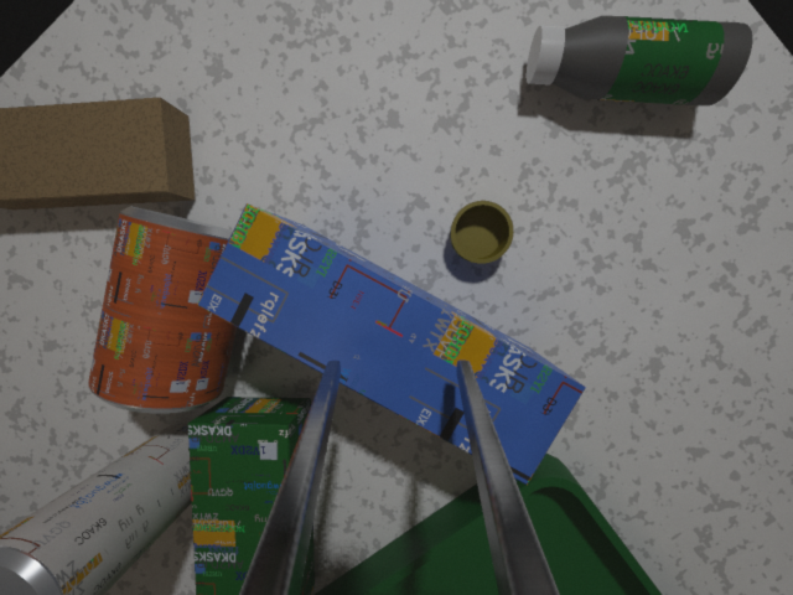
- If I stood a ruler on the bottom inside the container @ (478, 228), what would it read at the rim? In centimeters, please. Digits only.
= 2
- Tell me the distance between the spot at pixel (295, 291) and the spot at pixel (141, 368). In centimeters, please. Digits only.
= 10
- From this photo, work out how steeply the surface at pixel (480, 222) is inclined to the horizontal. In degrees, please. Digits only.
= 0
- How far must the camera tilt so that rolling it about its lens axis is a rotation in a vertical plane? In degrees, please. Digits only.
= 85
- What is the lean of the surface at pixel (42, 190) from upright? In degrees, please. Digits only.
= 90
